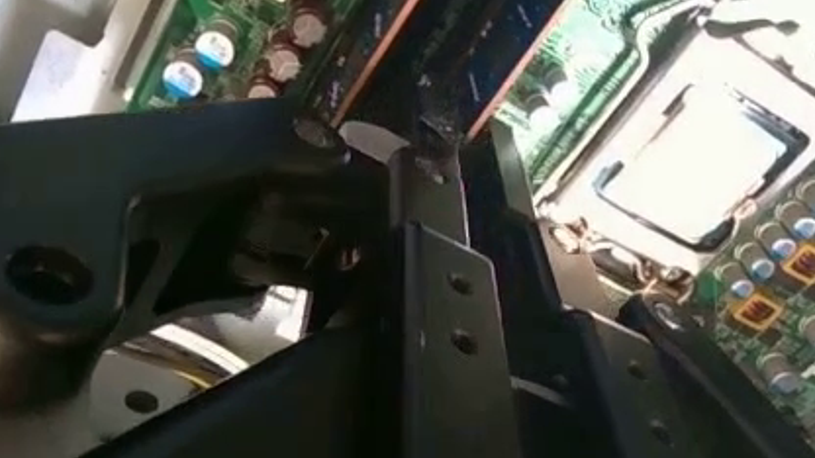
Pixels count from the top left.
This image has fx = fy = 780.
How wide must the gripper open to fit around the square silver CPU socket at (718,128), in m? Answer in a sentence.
Side to side, the width of the square silver CPU socket at (718,128) is about 0.057 metres.
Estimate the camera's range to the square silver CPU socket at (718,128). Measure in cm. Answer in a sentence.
The camera sees the square silver CPU socket at (718,128) at a depth of 17.8 centimetres.
